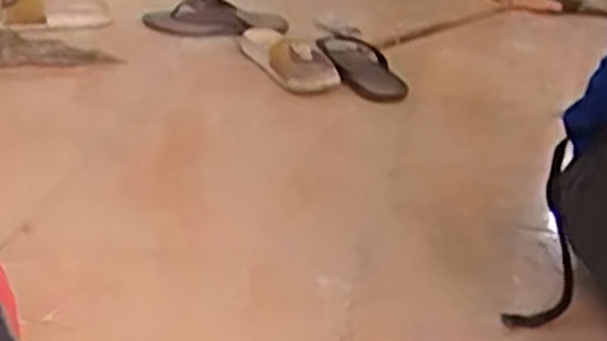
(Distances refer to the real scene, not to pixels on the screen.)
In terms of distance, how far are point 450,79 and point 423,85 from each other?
0.286 ft

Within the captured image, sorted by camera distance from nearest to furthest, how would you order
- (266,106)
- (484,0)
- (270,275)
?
(270,275), (266,106), (484,0)

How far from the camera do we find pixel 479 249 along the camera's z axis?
1.158 m

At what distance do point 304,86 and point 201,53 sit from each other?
258mm

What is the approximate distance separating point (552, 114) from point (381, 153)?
0.476 metres

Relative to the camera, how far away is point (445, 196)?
1.291 meters

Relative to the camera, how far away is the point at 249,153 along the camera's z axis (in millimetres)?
1388

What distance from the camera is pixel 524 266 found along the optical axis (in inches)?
44.87

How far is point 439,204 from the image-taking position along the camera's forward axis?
4.116ft

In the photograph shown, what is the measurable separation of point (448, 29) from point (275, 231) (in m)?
0.813

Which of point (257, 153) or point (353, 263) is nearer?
point (353, 263)

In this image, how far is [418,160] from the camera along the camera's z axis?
1395 millimetres

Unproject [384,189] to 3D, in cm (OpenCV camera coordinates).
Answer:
(11.0, 2.6, 125.8)

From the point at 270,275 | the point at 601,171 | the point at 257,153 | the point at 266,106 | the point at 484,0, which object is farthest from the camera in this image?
the point at 484,0

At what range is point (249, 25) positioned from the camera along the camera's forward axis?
1761mm

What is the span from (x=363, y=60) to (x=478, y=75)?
0.239 metres

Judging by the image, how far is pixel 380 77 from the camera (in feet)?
5.467

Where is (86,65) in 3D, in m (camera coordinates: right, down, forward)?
(-0.373, -0.181, 1.552)

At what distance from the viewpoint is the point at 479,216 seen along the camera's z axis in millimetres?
1270

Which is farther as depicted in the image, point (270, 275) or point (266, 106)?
point (266, 106)

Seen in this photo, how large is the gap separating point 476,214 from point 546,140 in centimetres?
42.1

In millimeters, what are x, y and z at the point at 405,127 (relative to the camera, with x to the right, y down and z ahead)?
(167, -71, 1507)
